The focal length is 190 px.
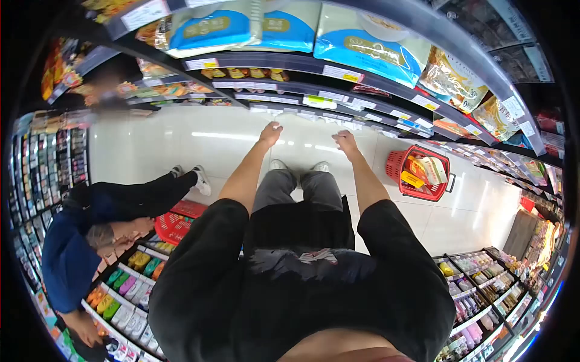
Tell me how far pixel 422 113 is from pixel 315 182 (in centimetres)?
58.0

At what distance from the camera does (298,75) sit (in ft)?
1.832

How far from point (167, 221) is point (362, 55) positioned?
1.521 meters

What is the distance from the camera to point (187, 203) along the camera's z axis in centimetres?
137.2

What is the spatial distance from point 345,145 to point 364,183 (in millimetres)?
171

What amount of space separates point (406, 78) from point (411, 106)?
0.337 m

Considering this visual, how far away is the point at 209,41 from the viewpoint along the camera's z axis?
0.947ft

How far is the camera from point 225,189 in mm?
386

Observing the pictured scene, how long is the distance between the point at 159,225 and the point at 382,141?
1781 mm

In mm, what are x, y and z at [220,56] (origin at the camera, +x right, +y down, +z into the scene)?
(-178, -319, 356)

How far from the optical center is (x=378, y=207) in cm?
37.3

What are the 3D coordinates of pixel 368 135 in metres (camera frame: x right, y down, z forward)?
(0.554, -0.350, 1.240)

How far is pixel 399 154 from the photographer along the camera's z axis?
3.568ft

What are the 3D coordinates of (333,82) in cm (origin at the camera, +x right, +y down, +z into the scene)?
(14.4, -35.4, 56.6)

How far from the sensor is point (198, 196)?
1.327 meters

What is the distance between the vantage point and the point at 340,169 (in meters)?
1.297

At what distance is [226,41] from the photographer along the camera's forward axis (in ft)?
0.928

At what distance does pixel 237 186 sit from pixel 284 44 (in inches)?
12.97
